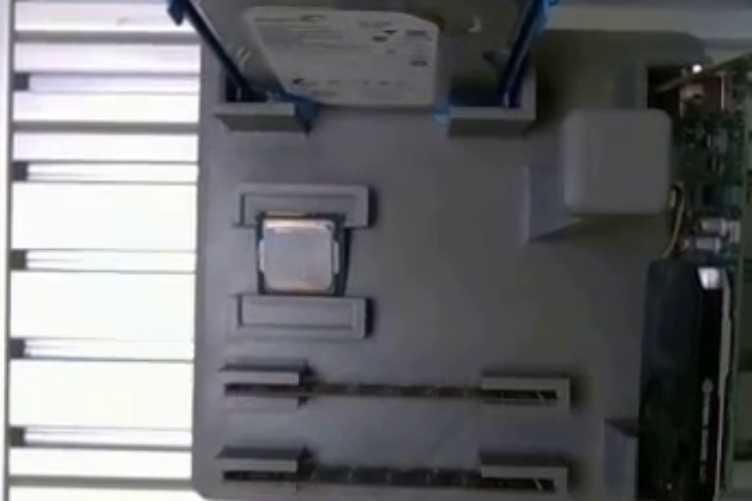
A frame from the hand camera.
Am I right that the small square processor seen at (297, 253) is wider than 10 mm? Yes.
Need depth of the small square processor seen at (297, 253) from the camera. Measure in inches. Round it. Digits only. 14
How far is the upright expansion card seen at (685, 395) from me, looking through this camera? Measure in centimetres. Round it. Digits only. 30
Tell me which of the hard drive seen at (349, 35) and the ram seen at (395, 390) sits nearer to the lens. hard drive
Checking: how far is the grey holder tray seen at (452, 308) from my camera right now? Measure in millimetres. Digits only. 370
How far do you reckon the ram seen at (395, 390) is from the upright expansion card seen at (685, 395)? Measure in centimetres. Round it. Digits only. 12
